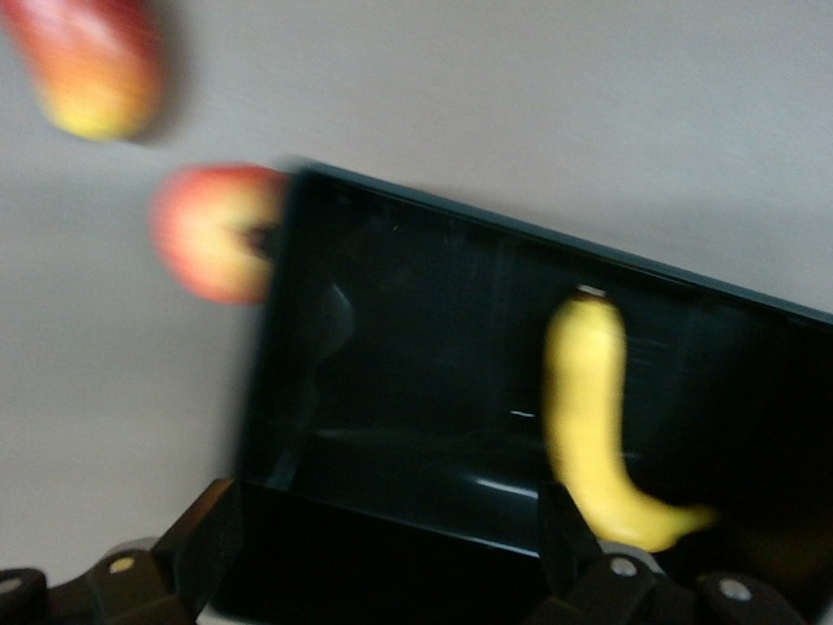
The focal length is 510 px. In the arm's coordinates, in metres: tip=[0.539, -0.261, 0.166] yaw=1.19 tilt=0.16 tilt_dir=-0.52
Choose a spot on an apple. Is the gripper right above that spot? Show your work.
Apple: at (215, 214)
Spot straight below the gripper: (410, 350)
Offset right in the picture: about -0.087 m
Offset up in the picture: about 0.091 m
Picture right, in the arm's axes = (cos(yaw), sin(yaw)) = (cos(1.19), sin(1.19)) = (0.372, 0.928)
Picture up, in the arm's axes = (-sin(yaw), cos(yaw)) = (-0.928, 0.372)
Move = offset right * picture right + offset up * picture up = -0.087 * (0.372, 0.928) + 0.091 * (-0.928, 0.372) = (-0.117, -0.047) m
New position = tip + move = (0.539, -0.261) + (-0.117, -0.047) = (0.422, -0.308) m
Distance to move = sqrt((-0.117)^2 + (-0.047)^2) = 0.126 m
Lined up (within 0.02 m)? 0.126 >= 0.02, so no
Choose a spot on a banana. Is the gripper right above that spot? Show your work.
Banana: at (586, 350)
Spot straight below the gripper: (410, 350)
Offset right in the picture: about 0.103 m
Offset up in the picture: about 0.009 m
Picture right, in the arm's axes = (cos(yaw), sin(yaw)) = (cos(1.19), sin(1.19)) = (0.372, 0.928)
Picture up, in the arm's axes = (-sin(yaw), cos(yaw)) = (-0.928, 0.372)
Move = offset right * picture right + offset up * picture up = 0.103 * (0.372, 0.928) + 0.009 * (-0.928, 0.372) = (0.030, 0.099) m
New position = tip + move = (0.539, -0.261) + (0.030, 0.099) = (0.569, -0.162) m
Distance to move = sqrt(0.030^2 + 0.099^2) = 0.103 m
Lined up (within 0.02 m)? 0.103 >= 0.02, so no
